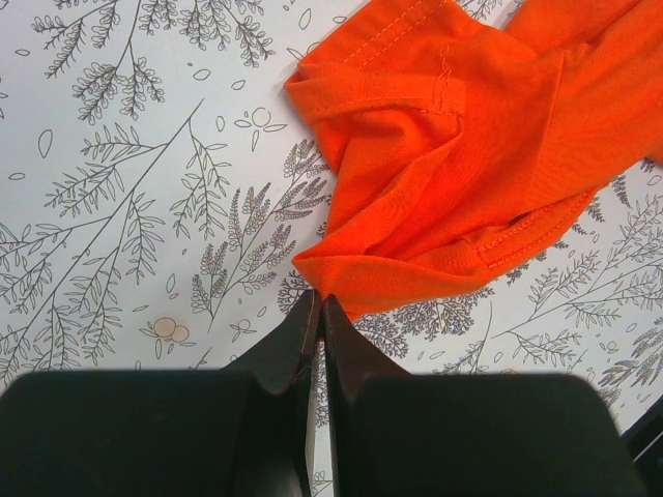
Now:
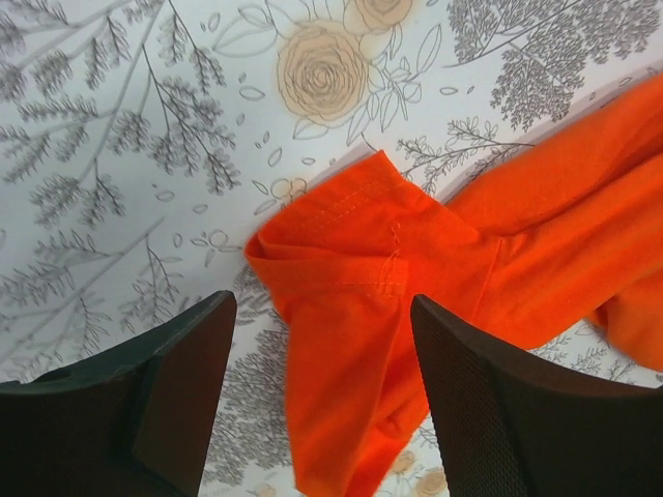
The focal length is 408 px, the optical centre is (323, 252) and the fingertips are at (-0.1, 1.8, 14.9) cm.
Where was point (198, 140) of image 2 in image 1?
[226, 9]
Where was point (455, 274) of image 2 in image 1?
[518, 91]
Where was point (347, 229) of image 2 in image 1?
[393, 64]
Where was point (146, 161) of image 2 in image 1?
[178, 37]
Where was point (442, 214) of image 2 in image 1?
[494, 35]
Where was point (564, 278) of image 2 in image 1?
[649, 73]
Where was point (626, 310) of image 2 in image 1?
out of view
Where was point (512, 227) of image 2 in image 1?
[572, 40]
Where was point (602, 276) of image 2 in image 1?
out of view
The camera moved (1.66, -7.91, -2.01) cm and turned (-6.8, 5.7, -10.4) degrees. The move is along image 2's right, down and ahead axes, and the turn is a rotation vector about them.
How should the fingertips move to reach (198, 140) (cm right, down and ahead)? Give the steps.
Match in image 1: (226, 9)
Lens distortion: small
With the camera's turn undone = (226, 9) rotated by (6.8, -5.7, 10.4) degrees = (228, -89)
Parallax in y = -89 − 140 = -229 px
Pixels from centre = -89 − 252 = -341 px
Depth = (focal length × move down − pixels from centre × move ahead) ÷ parallax = (408 × (-7.91) − (-341) × (-2.01)) ÷ (-229) = (-3227.28 − 685.41) ÷ (-229) = -3912.69 ÷ (-229) = 17.1 cm
Right of the camera = (x − centre x) × depth ÷ focal length = (198 − 323) × 17.1 ÷ 408 = -5.2 cm
Down from the camera = (y − centre y) × depth ÷ focal length = (140 − 252) × 17.1 ÷ 408 = -4.7 cm
From the fingertips = (right, down, depth) − fingertips = (-5.2, -4.7, 17.1) − (-0.1, 1.8, 14.9) = (-5.1, -6.5, 2.2) cm
Is that point where the fingertips would close? no
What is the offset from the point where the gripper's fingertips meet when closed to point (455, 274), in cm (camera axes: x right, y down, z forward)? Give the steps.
Match in image 1: (518, 91)
Lens distortion: small
With the camera's turn undone = (518, 91) rotated by (6.8, -5.7, 10.4) degrees = (508, 77)
Parallax in y = 77 − 274 = -197 px
Pixels from centre = 77 − 252 = -175 px
Depth = (focal length × move down − pixels from centre × move ahead) ÷ parallax = (408 × (-7.91) − (-175) × (-2.01)) ÷ (-197) = (-3227.28 − 351.75) ÷ (-197) = -3579.03 ÷ (-197) = 18.2 cm
Right of the camera = (x − centre x) × depth ÷ focal length = (455 − 323) × 18.2 ÷ 408 = 5.9 cm
Down from the camera = (y − centre y) × depth ÷ focal length = (274 − 252) × 18.2 ÷ 408 = 1.0 cm
From the fingertips = (right, down, depth) − fingertips = (5.9, 1.0, 18.2) − (-0.1, 1.8, 14.9) = (6.0, -0.8, 3.3) cm
Is that point where the fingertips would close? no
